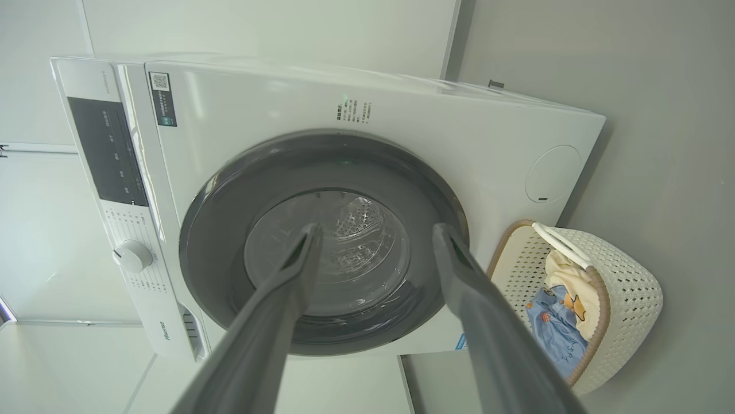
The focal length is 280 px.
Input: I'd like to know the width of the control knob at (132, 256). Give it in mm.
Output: Around 53 millimeters across.
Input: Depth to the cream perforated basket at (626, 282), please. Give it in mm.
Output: 342 millimeters or so.
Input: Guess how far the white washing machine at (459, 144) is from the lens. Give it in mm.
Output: It's 424 millimeters away.
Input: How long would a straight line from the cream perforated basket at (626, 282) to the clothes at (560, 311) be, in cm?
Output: About 13.1 centimeters apart.
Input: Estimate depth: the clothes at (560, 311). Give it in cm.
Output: Estimated at 45.4 centimeters.
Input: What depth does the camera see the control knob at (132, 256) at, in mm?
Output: 438 millimeters or so.
